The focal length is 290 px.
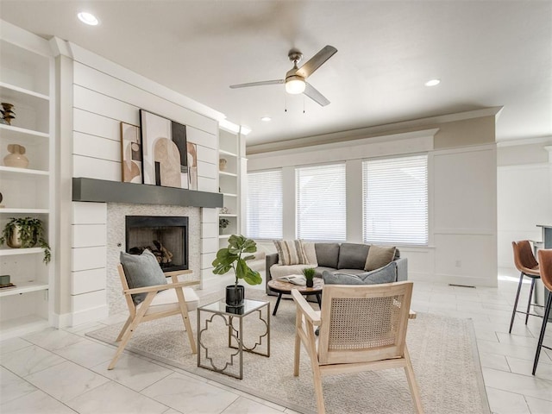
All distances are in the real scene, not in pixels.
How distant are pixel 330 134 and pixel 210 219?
10.4 feet

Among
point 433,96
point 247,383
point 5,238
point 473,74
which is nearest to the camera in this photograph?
point 247,383

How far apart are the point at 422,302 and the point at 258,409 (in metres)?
3.10

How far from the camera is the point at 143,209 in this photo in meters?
3.83

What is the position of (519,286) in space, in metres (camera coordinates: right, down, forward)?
(2.60, 0.85, 3.13)

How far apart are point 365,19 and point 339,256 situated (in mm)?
3194

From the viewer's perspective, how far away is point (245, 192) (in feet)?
19.6

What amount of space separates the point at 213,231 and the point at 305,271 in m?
2.23

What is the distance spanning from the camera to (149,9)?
2514mm

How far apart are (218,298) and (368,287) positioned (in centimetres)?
297

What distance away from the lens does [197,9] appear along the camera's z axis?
2.49 meters

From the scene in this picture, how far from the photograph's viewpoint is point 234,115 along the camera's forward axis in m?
5.13

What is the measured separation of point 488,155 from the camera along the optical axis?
481 centimetres

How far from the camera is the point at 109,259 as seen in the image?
11.2ft

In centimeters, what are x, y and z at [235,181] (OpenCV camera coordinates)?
(-83, -51, 591)

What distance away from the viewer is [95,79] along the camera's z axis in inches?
130

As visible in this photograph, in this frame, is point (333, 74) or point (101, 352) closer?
point (101, 352)

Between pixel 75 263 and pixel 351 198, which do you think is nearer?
pixel 75 263

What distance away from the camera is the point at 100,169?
10.9 feet

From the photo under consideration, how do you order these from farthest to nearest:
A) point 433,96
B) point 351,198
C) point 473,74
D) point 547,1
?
point 351,198
point 433,96
point 473,74
point 547,1

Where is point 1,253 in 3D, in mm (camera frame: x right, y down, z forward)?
(-2494, 419, 2662)

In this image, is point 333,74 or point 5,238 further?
point 333,74

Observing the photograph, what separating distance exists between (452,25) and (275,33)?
1.63 m
